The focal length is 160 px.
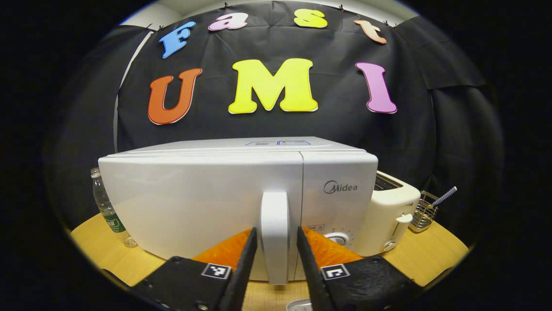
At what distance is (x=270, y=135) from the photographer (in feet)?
1.766

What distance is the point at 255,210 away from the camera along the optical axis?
0.410 feet

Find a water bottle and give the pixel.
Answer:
(106, 207)

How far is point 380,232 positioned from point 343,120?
46.7 cm

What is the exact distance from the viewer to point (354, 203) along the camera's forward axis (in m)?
0.126

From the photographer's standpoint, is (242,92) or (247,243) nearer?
(247,243)

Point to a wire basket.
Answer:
[423,211]

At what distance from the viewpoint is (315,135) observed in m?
0.537

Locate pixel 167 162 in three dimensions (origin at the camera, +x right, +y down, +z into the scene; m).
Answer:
(-0.104, 0.007, 0.121)

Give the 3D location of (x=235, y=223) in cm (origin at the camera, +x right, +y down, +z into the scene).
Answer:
(-3.8, 7.1, 12.7)

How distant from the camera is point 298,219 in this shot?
12.7 centimetres

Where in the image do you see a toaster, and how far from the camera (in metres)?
(393,212), 0.160 metres

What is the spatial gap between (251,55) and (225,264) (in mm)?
724

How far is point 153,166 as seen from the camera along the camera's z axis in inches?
4.73

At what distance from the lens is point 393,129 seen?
508 millimetres

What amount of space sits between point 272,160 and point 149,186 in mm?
138

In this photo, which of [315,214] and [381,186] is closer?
[315,214]

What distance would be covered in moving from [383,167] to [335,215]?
21.88 inches

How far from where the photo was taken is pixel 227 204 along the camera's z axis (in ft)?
0.408

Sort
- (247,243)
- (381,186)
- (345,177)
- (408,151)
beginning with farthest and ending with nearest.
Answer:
(408,151) > (381,186) > (345,177) > (247,243)
